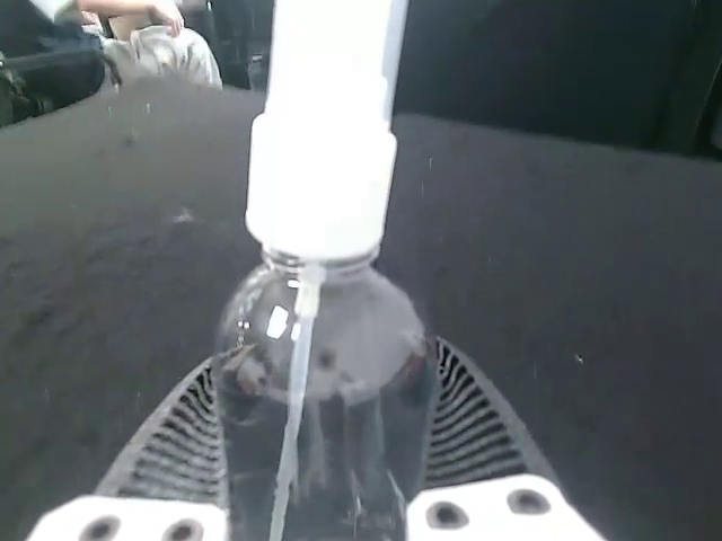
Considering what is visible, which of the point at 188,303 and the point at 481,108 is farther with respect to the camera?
the point at 481,108

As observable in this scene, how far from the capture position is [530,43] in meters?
0.585

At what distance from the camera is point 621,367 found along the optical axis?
20.1 cm

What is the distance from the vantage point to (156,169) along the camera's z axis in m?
0.409

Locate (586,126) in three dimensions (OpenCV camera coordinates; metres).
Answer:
(0.274, -0.162, 0.610)

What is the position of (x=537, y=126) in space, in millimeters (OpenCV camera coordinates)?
(229, -171, 642)

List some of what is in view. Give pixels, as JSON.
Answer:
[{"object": "clear bottle", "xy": [327, 382]}]

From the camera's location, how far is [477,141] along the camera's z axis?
0.397 meters

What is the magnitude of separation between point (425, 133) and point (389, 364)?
36.1 cm

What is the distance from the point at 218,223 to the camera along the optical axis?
0.325 metres

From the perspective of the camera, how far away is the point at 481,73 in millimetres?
644

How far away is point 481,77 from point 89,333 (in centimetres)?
56.0

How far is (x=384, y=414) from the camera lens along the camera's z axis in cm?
8.5

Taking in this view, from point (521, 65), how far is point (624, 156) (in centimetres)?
30.1

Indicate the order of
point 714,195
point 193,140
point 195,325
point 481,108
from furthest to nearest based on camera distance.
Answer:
point 481,108 > point 193,140 > point 714,195 > point 195,325

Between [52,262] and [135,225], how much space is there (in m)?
0.052

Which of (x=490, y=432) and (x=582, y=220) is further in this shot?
(x=582, y=220)

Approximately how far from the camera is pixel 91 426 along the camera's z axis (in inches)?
7.84
